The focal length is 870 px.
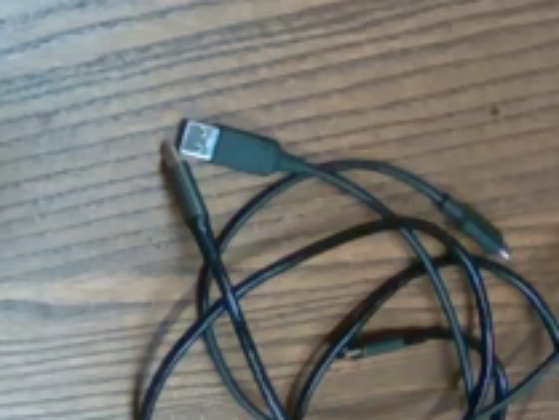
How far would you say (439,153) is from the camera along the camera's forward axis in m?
0.373

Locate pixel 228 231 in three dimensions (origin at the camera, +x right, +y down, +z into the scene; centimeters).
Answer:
(-2.1, 0.8, 33.5)

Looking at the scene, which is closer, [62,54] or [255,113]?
[62,54]

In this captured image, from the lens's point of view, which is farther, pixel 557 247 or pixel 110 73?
pixel 557 247

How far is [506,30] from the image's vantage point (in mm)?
375

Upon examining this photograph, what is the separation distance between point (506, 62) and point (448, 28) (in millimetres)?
32

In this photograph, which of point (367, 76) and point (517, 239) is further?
point (517, 239)

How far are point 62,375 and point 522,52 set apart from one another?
225 millimetres

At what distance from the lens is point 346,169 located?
0.356 meters

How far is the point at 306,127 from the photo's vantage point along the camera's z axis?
0.343 metres

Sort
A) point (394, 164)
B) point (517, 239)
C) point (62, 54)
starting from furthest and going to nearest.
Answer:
point (517, 239) → point (394, 164) → point (62, 54)

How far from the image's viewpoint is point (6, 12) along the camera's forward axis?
0.933 ft

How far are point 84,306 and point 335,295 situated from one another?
10.6 centimetres

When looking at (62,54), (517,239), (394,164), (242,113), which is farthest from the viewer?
(517,239)

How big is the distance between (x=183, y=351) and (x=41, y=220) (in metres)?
0.077

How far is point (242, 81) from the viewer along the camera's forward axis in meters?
0.328

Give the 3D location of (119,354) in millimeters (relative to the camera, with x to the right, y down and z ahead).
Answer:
(-62, 55, 327)

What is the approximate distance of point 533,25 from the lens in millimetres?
381

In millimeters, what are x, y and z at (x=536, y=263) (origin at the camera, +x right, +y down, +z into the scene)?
(110, 25, 409)

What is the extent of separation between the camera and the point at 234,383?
34.8 cm

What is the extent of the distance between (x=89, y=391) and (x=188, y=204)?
8.1 centimetres

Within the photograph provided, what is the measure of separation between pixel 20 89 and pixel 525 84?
8.20 inches

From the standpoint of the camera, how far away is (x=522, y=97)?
38.6cm
